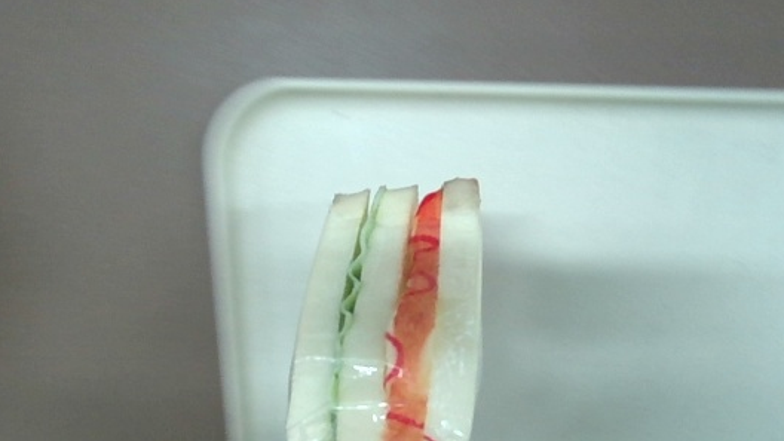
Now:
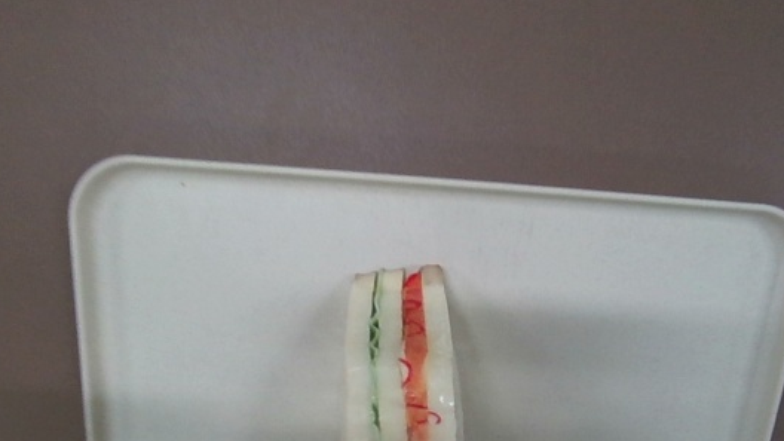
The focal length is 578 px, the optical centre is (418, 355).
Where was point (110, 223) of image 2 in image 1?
[253, 168]
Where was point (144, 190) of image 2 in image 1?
[294, 125]
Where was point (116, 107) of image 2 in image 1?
[259, 21]
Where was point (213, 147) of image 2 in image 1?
[377, 66]
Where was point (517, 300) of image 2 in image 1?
[748, 244]
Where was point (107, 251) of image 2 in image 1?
[249, 203]
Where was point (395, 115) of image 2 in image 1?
[609, 10]
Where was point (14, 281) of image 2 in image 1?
[141, 244]
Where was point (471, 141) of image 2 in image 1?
[705, 40]
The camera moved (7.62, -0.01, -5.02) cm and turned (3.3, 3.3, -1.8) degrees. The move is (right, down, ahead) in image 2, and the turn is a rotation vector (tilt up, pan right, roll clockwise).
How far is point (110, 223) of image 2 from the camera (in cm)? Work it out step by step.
In image 1: (253, 168)
Lens distortion: small
Corrected for the turn = (253, 168) rotated by (-3.3, -3.3, 1.8) degrees = (225, 196)
Disparity in x = 225 - 110 = 115 px
Pixels from centre = 225 - 418 = -193 px
Depth = (focal length × move right - pixels from centre × move ahead) / disparity = (578 × 7.62 - (-193) × (-5.02)) / 115 = (4404.36 - 968.86) / 115 = 3435.5 / 115 = 29.9 cm
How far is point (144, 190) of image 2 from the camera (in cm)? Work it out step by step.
In image 1: (294, 125)
Lens distortion: small
Corrected for the turn = (294, 125) rotated by (-3.3, -3.3, 1.8) degrees = (268, 156)
Disparity in x = 268 - 144 = 124 px
Pixels from centre = 268 - 418 = -150 px
Depth = (focal length × move right - pixels from centre × move ahead) / disparity = (578 × 7.62 - (-150) × (-5.02)) / 124 = (4404.36 - 753) / 124 = 3651.36 / 124 = 29.4 cm
